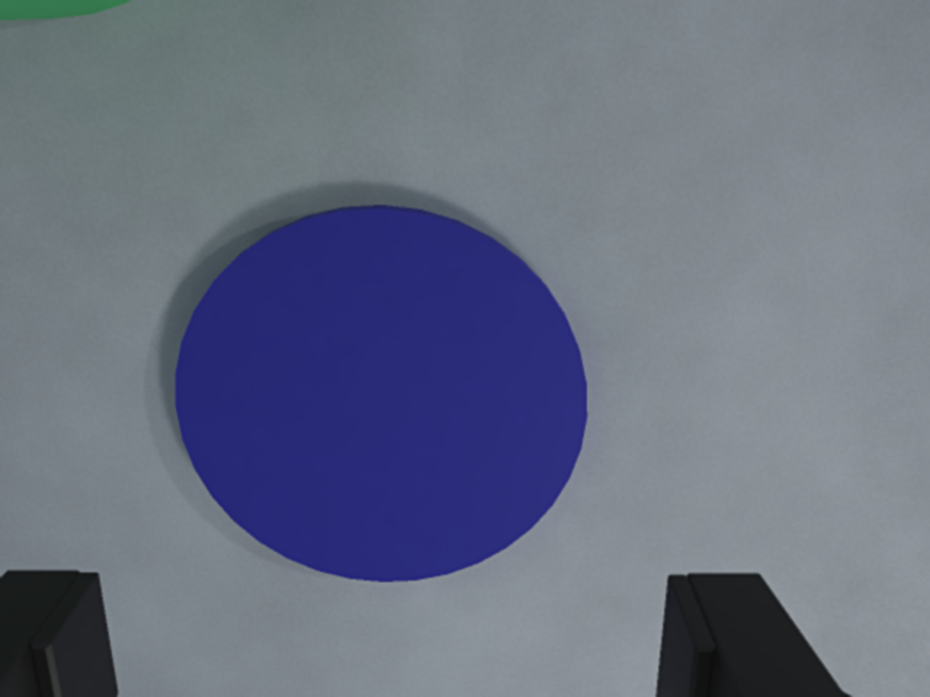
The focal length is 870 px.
Input: If the gripper moves 20 cm in the direction it points, is it still short of the coaster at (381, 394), or not?
[A] No
[B] Yes
Output: [A]
Input: What is the remaining forward travel for the fingers to reach the spot at (118, 262)?
[A] 9 cm
[B] 16 cm
Output: [A]
Input: Is the separation between the spot at (913, 266) and the tool tip below 20 cm?
[A] Yes
[B] No
Output: [A]
Input: From fingertips to the spot at (286, 283), what's the distance?
[A] 21 cm
[B] 14 cm
[C] 9 cm
Output: [C]
Input: what sideways move puts the gripper in line with the spot at (118, 262)?
[A] left by 7 cm
[B] right by 7 cm
Output: [A]
Input: Which direction, up or down in its own view, must the hand go to point right at the spot at (118, 262)?
[A] up
[B] down
Output: [A]
Input: For this frame, decide whether the end effector is aligned with the coaster to within 2 cm.
[A] Yes
[B] No
Output: [A]
